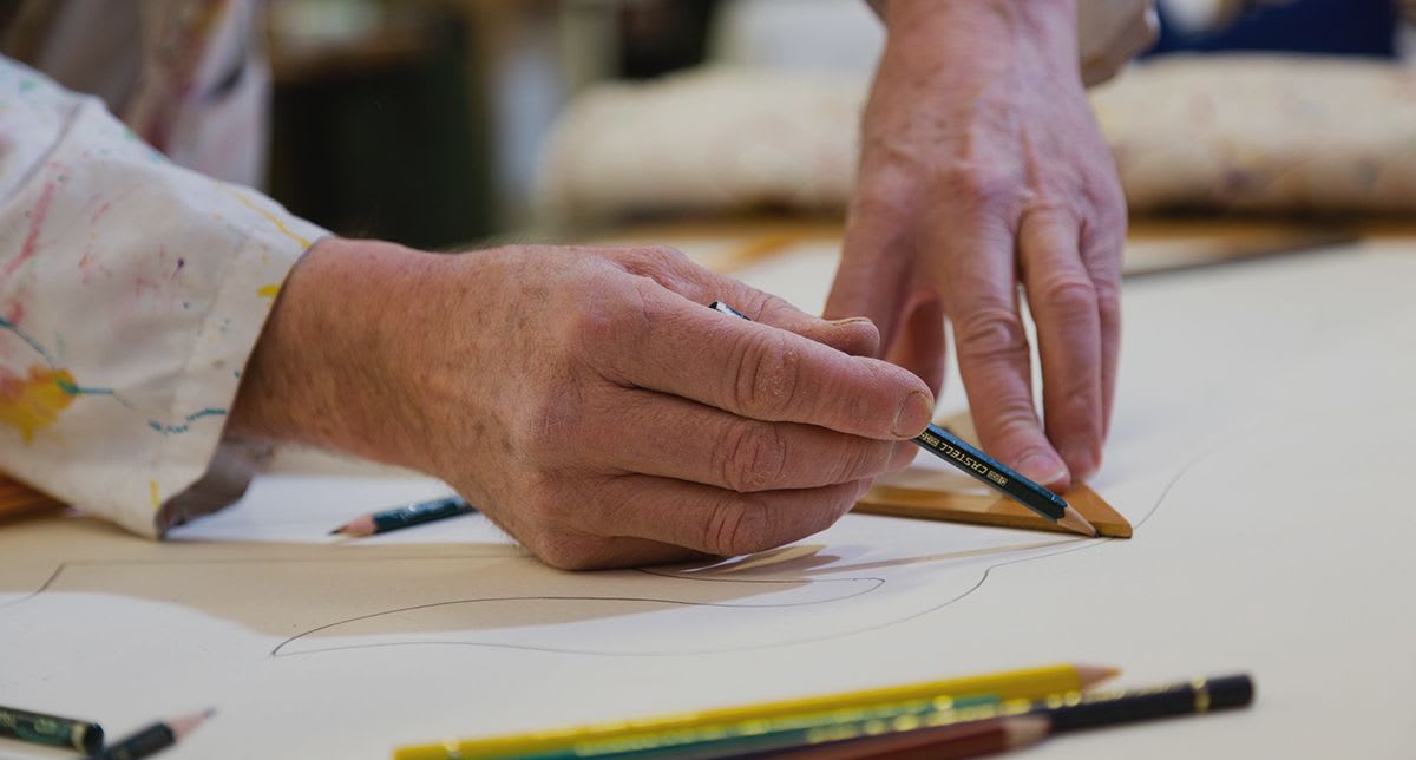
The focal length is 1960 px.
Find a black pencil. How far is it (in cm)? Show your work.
Location: (983, 466)
Edges: (708, 305), (1093, 534)
Apparent size = √((1093 - 708)² + (534 - 305)²) = 448 px
Real size ≈ 12.3 cm
Distance = focal length × real size / apparent size = 1960 × 12.3 / 448 = 53.8 cm
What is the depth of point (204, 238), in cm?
58.0
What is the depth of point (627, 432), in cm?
50.3
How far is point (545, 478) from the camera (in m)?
0.514
